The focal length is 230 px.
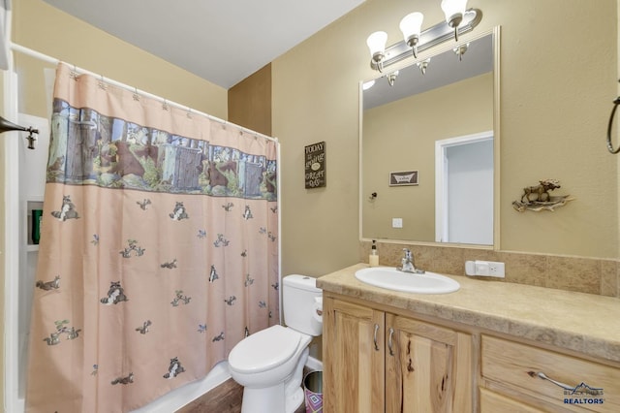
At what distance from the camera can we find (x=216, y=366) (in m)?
1.65

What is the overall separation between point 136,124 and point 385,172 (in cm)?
147

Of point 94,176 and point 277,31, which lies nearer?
point 94,176

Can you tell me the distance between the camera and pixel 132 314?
125 centimetres

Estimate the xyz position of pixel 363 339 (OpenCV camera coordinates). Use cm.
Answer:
(23, 58, 102)

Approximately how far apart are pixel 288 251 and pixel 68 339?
1358 millimetres

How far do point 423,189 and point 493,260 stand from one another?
0.48m

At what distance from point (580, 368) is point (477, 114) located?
1071 mm

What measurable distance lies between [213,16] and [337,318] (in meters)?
2.14

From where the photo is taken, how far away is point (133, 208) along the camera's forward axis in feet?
4.15

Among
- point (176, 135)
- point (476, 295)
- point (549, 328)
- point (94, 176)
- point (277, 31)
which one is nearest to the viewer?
point (549, 328)

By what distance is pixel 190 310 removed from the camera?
148 cm

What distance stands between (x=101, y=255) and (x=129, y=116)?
29.0 inches

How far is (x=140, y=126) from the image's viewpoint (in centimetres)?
131

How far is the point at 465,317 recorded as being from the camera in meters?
0.78

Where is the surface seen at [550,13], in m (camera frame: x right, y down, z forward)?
(1.06, -0.85, 1.03)

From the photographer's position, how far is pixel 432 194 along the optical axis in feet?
4.38

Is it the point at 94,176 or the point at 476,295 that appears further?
the point at 94,176

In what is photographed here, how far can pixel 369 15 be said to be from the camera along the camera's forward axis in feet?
5.08

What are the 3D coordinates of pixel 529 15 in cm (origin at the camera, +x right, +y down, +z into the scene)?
(101, -88, 108)

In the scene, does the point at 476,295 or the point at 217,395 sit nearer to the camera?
the point at 476,295

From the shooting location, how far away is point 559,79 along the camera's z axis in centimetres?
101

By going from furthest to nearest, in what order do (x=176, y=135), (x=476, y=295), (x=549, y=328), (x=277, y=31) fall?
(x=277, y=31), (x=176, y=135), (x=476, y=295), (x=549, y=328)
